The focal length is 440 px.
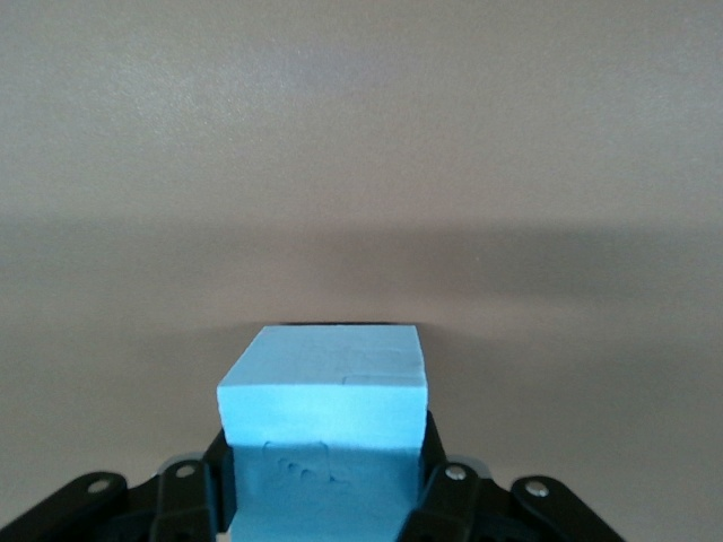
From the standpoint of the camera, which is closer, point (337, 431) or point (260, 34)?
point (337, 431)

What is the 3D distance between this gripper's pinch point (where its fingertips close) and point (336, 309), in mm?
49

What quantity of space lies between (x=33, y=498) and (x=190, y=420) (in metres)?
0.093

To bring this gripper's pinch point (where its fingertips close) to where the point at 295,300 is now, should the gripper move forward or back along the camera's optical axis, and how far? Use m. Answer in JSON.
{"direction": "forward", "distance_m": 0.021}

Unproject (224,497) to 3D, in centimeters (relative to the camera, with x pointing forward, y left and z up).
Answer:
(12.4, 4.0, -6.4)

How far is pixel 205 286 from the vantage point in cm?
18.5

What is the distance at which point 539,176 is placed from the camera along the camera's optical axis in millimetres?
170

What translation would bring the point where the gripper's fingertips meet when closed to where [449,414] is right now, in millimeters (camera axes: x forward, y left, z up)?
(31, -49, -4)

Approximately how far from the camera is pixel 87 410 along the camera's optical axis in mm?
200

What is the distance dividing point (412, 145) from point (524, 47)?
0.053 metres

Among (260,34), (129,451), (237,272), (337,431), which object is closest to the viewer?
(337,431)

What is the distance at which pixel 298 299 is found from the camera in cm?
18.5

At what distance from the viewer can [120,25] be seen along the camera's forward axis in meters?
0.162

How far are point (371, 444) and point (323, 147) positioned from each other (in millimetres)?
109

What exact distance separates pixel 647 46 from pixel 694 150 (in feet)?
0.142

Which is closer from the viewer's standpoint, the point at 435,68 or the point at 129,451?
the point at 435,68

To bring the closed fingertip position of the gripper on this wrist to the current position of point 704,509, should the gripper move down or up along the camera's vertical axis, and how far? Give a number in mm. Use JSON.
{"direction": "down", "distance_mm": 50}

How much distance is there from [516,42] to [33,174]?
19.7 cm

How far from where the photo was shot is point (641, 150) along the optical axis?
16.7 cm

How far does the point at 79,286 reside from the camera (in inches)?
7.34

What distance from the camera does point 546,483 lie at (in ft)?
0.346

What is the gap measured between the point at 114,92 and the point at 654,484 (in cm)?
28.7

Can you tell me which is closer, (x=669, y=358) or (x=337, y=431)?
(x=337, y=431)

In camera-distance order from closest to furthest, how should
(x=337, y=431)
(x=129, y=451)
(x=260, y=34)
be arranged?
(x=337, y=431), (x=260, y=34), (x=129, y=451)

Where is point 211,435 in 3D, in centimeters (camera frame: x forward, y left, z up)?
(20.1, 7.0, -7.5)

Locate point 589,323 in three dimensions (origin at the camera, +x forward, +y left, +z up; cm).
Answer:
(18.3, -9.5, -2.1)

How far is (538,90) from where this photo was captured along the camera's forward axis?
0.536ft
